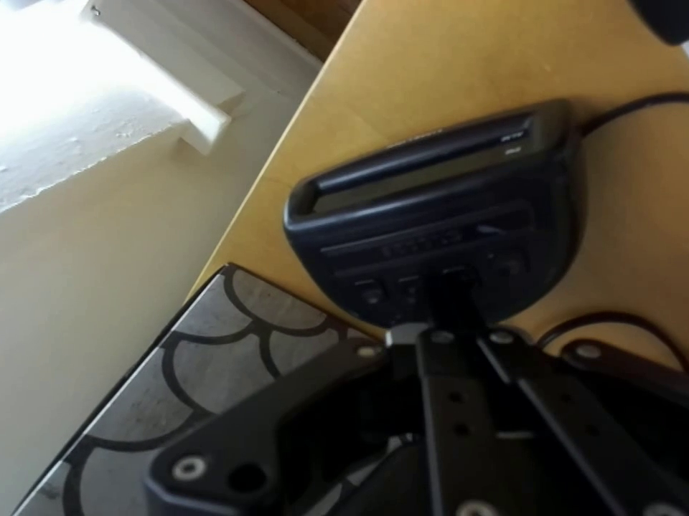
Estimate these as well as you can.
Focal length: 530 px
**The spot at x=509, y=456 closer than 15 centimeters to the lens? Write 1 for yes and 0 for no.**
1

**The desk at x=452, y=64 closer than 10 centimeters to the lens? Write 1 for yes and 0 for no.**
0

**The spot at x=249, y=97 closer than 100 centimeters to the lens? Write 1 for yes and 0 for no.**
1

